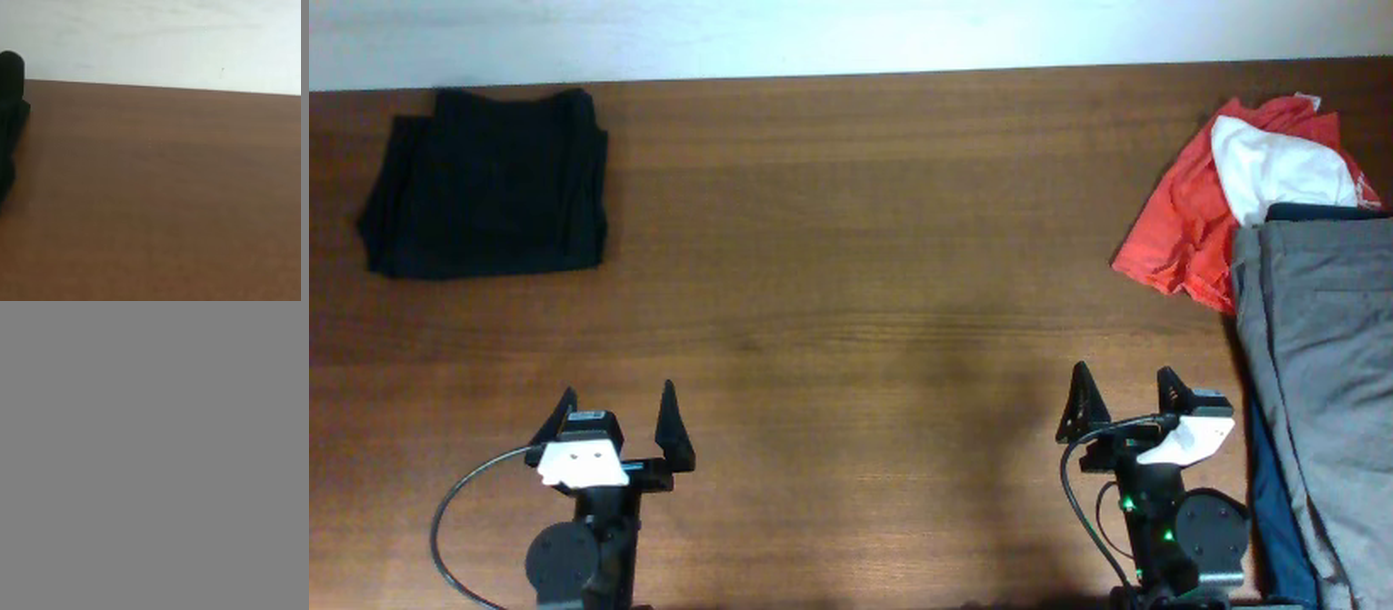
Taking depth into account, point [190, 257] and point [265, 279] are 5.8 cm apart.
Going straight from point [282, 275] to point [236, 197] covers 9.6 cm.
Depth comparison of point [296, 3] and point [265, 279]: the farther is point [296, 3].
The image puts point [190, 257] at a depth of 35.8 cm.
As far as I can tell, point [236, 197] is 43.1 cm from the camera.
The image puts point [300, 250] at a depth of 37.8 cm.
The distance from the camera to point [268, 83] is 64.0 cm.
